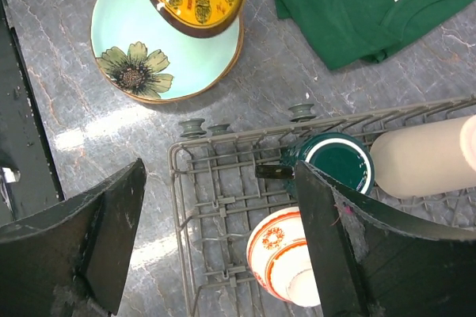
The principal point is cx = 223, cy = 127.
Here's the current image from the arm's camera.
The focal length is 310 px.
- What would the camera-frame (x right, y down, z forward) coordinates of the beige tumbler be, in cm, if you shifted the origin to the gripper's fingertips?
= (20.2, 1.0, 15.2)
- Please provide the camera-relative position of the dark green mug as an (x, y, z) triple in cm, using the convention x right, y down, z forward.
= (11.5, 3.7, 31.4)
